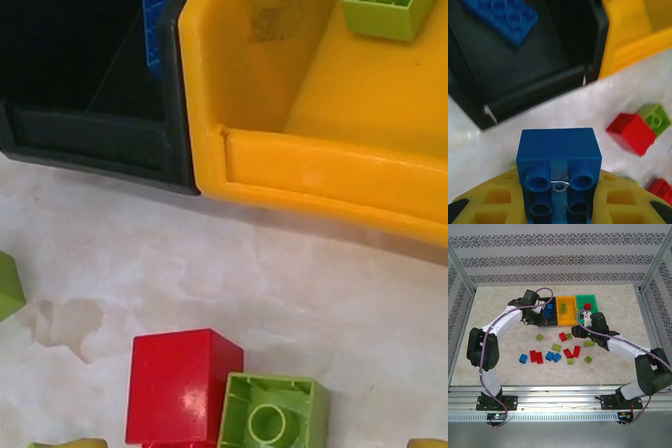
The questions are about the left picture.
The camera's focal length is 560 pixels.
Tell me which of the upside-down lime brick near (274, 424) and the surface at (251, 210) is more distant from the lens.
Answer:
the surface at (251, 210)
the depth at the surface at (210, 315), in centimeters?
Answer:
around 23.3 centimeters
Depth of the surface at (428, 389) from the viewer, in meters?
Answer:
around 0.186 meters
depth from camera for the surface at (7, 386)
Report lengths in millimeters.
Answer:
around 259 millimeters
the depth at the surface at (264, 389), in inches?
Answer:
around 7.6 inches
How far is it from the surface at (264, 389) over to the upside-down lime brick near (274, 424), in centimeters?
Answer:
around 1.2 centimeters
